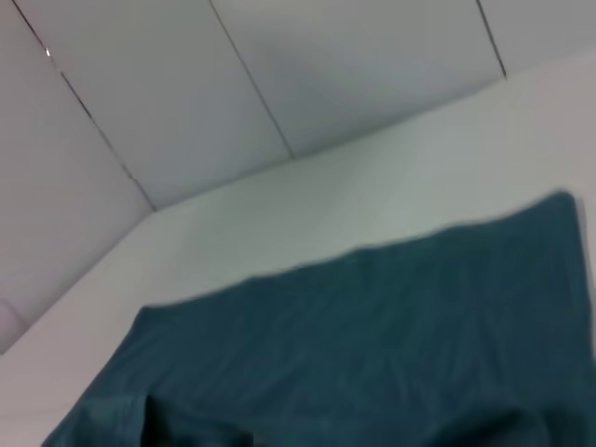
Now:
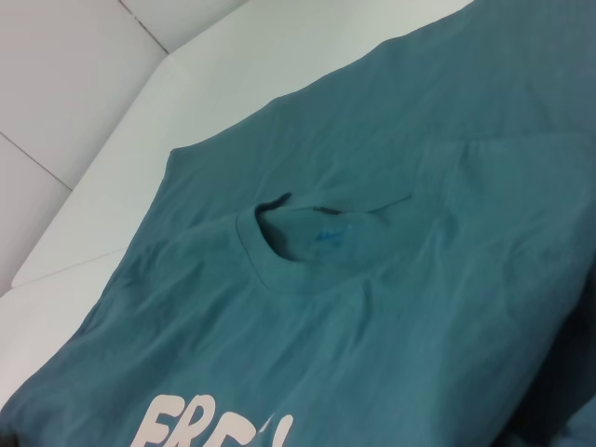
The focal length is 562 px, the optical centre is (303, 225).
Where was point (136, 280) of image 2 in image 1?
[75, 444]
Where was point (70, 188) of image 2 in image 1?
[28, 323]
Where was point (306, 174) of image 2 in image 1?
[270, 362]
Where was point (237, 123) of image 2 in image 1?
[210, 293]
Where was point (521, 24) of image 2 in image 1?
[480, 261]
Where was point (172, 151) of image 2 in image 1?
[143, 308]
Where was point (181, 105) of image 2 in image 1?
[159, 262]
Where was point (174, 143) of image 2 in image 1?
[145, 300]
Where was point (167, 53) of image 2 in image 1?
[154, 210]
